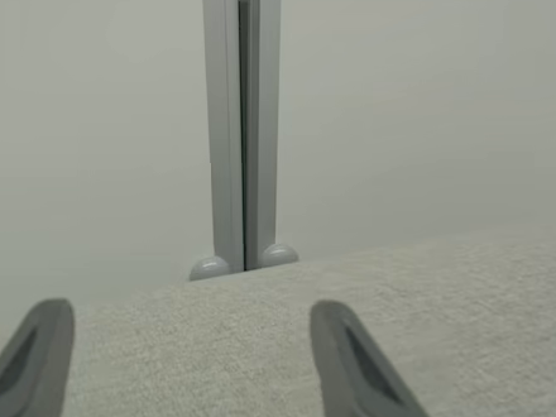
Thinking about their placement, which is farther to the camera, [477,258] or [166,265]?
[166,265]

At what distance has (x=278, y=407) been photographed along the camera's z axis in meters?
0.178

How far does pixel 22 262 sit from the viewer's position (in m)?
0.487

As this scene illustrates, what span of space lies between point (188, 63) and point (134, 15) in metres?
0.055

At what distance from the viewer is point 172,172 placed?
1.702 feet

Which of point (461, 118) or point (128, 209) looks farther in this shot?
point (461, 118)

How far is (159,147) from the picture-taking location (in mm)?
507

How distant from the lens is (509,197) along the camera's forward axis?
2.248 ft

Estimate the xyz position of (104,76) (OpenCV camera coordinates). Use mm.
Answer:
(-132, -100, 472)

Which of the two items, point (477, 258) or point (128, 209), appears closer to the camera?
point (477, 258)

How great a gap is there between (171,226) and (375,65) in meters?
0.228

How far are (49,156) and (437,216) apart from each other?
389 mm

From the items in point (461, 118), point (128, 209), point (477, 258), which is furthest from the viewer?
point (461, 118)

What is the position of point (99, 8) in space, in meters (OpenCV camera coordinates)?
(-0.130, -0.145, 0.456)

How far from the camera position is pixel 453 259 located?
279 millimetres

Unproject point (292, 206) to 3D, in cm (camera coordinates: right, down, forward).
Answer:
(1.3, 0.0, 58.5)

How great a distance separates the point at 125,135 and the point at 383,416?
17.58 inches

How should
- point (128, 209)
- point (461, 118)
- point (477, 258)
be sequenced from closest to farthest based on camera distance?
point (477, 258) → point (128, 209) → point (461, 118)

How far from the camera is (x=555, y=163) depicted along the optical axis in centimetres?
69.4

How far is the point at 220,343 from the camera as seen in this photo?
0.216 meters

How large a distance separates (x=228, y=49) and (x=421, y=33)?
0.587 ft

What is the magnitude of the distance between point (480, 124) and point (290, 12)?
0.762 ft

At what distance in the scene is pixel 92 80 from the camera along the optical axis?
469 millimetres
